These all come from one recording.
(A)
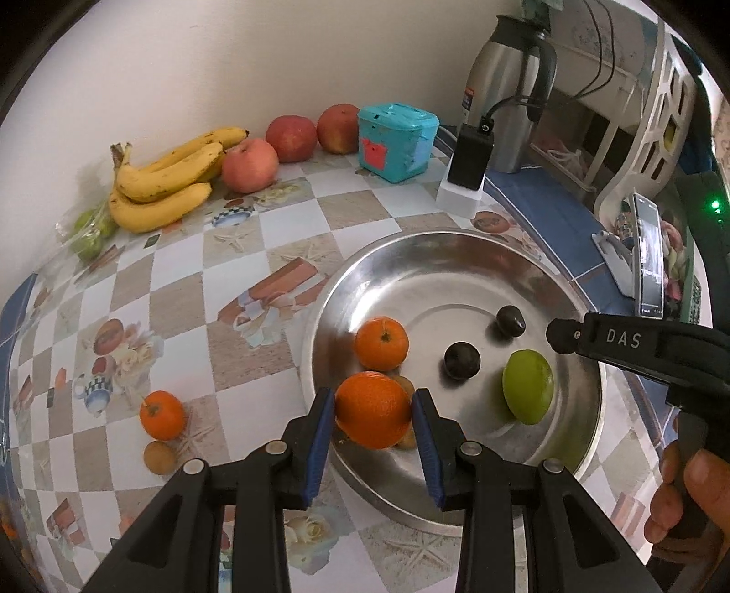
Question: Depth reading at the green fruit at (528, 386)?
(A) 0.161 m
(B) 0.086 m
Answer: A

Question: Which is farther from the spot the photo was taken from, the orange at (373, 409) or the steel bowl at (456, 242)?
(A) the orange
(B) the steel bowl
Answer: B

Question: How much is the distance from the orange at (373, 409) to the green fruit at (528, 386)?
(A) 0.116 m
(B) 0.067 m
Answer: A

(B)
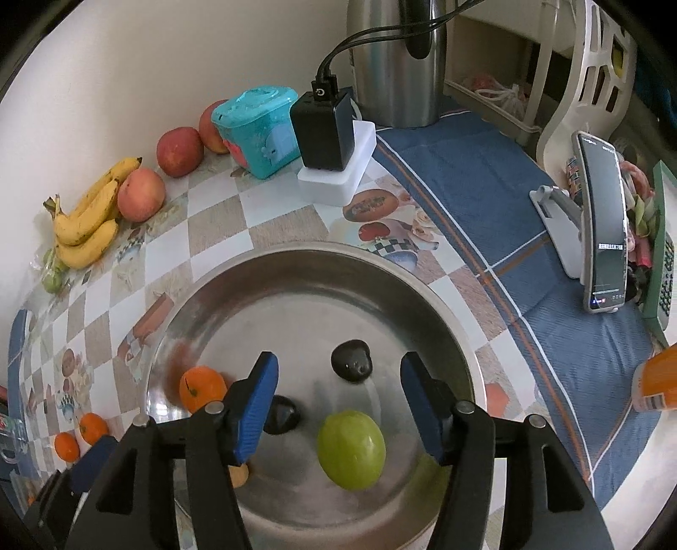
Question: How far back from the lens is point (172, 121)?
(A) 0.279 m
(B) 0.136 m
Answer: A

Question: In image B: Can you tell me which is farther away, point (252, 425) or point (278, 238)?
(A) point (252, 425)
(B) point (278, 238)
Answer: B

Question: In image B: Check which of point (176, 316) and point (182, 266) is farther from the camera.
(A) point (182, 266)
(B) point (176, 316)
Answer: A

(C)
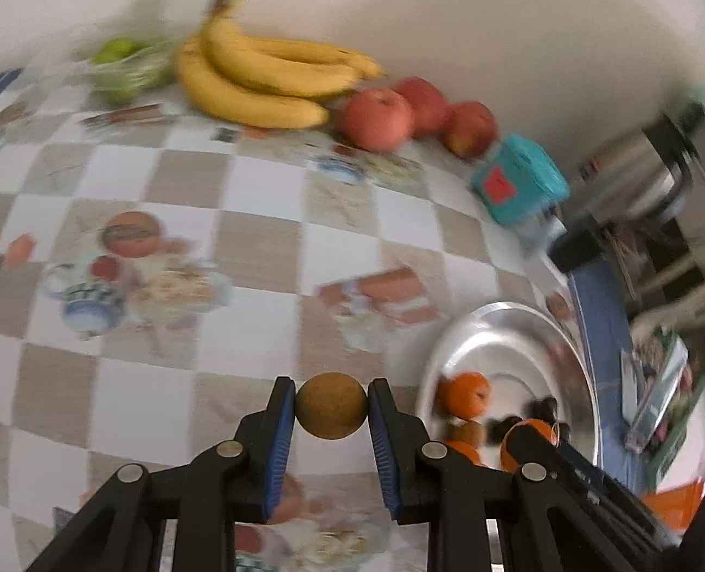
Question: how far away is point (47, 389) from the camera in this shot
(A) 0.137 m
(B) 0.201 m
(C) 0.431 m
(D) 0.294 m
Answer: A

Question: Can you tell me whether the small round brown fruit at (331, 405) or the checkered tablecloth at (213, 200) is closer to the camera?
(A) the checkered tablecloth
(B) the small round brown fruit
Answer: B

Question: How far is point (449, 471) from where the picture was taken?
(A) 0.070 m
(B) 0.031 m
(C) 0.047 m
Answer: A

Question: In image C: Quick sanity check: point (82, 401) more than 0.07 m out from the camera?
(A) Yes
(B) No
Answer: A

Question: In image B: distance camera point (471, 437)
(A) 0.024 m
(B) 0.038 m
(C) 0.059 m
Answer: C

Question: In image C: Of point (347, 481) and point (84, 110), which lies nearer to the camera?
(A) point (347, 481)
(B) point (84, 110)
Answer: A

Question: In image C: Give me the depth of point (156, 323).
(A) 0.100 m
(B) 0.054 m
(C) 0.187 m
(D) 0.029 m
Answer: C

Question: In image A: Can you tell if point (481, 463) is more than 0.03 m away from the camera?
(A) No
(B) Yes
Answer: B

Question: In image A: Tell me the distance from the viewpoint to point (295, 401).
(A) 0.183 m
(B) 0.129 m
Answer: A

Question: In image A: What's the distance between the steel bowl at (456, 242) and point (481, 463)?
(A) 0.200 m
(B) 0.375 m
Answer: A

